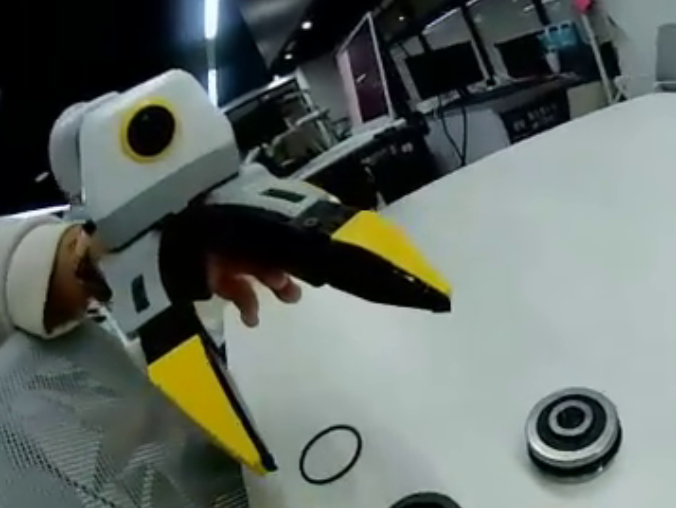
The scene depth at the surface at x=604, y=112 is 728 mm.
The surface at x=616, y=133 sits 545 mm from the camera.
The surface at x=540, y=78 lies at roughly 2115 mm from the camera.
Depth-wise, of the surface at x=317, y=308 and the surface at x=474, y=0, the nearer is the surface at x=317, y=308.
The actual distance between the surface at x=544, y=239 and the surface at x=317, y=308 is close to 238 mm.
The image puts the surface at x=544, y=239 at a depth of 325 mm.
